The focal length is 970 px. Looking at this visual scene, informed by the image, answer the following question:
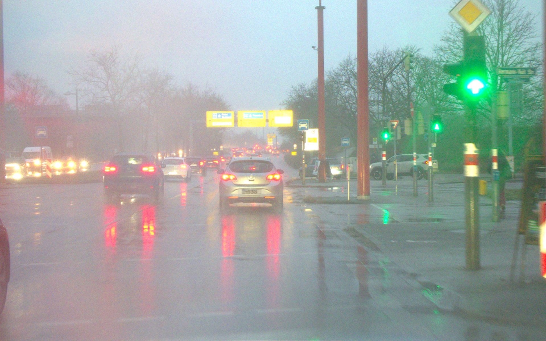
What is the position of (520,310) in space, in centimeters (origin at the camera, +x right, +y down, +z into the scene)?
(242, 138, 945)

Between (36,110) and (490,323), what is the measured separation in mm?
38030

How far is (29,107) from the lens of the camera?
44968 mm

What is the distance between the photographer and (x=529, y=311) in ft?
30.9

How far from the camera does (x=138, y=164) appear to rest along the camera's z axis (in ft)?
105

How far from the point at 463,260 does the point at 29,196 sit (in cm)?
3780

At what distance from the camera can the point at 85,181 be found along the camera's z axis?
5154 cm

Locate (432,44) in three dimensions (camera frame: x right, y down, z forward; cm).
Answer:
(215, -162, 1296)

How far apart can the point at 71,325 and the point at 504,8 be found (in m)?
7.23

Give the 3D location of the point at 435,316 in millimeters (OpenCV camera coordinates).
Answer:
(1606, 1457, 9541)

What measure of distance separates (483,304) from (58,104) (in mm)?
37748

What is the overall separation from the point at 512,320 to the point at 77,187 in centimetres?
4406

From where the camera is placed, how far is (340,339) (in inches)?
325

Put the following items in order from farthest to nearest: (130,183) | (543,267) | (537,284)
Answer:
(130,183)
(537,284)
(543,267)

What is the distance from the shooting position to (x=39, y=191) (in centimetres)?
4510

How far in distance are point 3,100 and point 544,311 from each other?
127 feet

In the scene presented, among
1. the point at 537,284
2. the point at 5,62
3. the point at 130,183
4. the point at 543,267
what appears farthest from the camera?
the point at 5,62

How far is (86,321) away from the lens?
886 cm

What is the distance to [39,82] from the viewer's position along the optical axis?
44935 mm

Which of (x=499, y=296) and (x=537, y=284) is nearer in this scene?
(x=499, y=296)

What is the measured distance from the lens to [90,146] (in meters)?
51.6

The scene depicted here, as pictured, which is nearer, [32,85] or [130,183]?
[130,183]

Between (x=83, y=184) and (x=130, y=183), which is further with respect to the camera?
(x=83, y=184)
